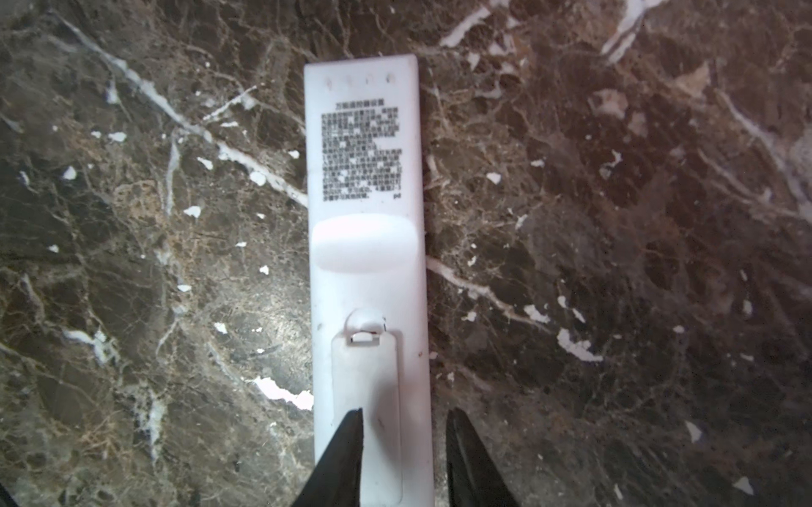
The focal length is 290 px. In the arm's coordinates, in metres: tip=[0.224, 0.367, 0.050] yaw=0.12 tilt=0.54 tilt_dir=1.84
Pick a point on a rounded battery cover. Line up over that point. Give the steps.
Rounded battery cover: pixel (366, 378)
Going straight down, the gripper lands at: (403, 405)
Gap right in the picture: about -0.014 m
Gap up in the picture: about 0.010 m
Picture right, in the arm's axes = (cos(yaw), sin(yaw)) = (cos(0.12), sin(0.12)) = (0.993, 0.120)
Picture up, in the arm's axes = (-sin(yaw), cos(yaw)) = (-0.120, 0.993)
Move = gap right * picture right + gap up * picture up = -0.014 * (0.993, 0.120) + 0.010 * (-0.120, 0.993) = (-0.015, 0.008) m
Target = tip + move = (0.224, 0.367) + (-0.015, 0.008) = (0.209, 0.375) m
Length of the move = sqrt((-0.015)^2 + 0.008^2) = 0.017 m
Lined up to begin with (within 0.02 m)? 0.017 < 0.02, so yes
